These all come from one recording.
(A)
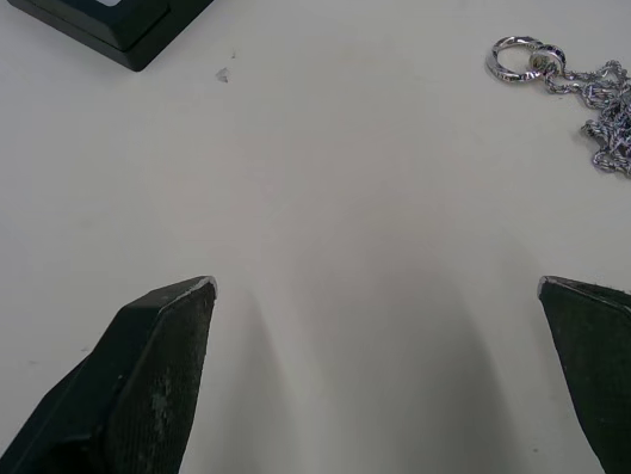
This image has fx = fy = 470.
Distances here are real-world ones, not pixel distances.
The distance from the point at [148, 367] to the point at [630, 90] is 165 mm.
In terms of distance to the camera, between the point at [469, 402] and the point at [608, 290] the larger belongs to the point at [469, 402].
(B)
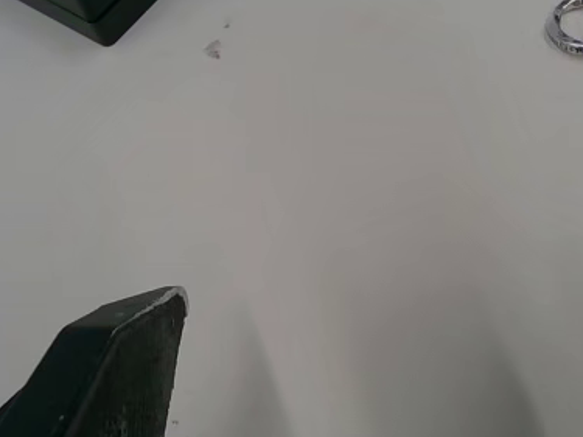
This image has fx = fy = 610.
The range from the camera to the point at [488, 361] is 124 mm.
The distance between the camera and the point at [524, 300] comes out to 129 mm.
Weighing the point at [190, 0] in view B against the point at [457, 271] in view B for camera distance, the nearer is the point at [457, 271] in view B.
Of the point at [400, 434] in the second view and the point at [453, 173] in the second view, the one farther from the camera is the point at [453, 173] in the second view.
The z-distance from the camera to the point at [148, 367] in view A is 66 mm.
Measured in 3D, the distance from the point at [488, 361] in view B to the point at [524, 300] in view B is 16 mm.
